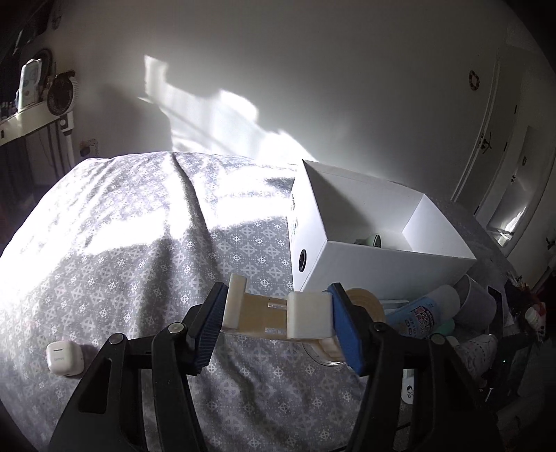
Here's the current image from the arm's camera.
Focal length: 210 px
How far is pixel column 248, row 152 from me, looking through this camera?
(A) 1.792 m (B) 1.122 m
B
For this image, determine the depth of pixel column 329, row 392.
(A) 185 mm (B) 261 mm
A
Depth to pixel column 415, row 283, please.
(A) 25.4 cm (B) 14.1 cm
A
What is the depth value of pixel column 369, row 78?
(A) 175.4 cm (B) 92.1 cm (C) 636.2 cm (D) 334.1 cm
B
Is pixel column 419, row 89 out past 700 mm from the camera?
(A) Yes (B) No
A
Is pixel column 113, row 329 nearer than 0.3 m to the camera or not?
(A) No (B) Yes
B
